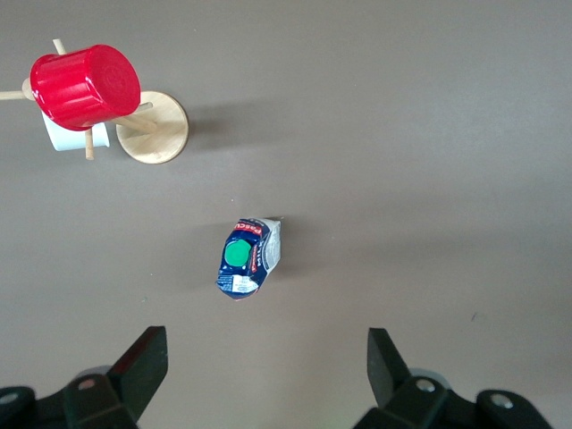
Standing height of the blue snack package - 8 inches
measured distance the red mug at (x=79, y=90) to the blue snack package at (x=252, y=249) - 10 inches
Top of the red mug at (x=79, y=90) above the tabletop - 12 inches
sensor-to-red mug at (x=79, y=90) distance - 12 inches
